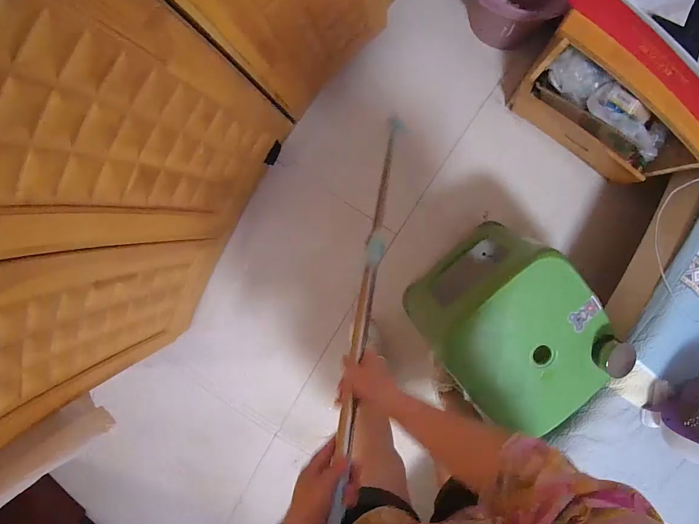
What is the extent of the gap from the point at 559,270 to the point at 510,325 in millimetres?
132

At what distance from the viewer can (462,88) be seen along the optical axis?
99.6 centimetres

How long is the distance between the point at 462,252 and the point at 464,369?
1.263ft

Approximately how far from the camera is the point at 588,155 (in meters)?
0.834

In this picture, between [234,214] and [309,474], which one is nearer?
[309,474]

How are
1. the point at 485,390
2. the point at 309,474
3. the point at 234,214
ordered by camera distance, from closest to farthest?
the point at 309,474 < the point at 485,390 < the point at 234,214

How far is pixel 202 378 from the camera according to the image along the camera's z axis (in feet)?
3.774

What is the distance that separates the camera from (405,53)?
0.987 meters

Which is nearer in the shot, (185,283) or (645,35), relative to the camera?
(645,35)

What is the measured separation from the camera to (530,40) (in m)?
0.830

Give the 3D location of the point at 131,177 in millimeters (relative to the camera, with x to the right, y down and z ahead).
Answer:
(-371, -145, 528)

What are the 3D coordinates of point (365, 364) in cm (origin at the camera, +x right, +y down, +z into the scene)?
(2.0, 13.8, 48.3)

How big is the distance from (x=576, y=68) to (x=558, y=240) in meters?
0.551

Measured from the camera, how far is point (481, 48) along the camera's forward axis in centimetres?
95.8

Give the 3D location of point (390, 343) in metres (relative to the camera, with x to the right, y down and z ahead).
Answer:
(0.116, 0.236, 1.044)

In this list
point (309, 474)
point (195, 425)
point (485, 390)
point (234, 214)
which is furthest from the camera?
point (195, 425)

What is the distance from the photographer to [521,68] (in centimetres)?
90.6

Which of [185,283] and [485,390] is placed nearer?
[485,390]

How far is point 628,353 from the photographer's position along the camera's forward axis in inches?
19.80

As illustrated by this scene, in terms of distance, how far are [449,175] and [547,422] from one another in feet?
2.394

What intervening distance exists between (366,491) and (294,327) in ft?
2.029

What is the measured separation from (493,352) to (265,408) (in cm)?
85.3

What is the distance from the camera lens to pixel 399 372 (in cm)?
99.9
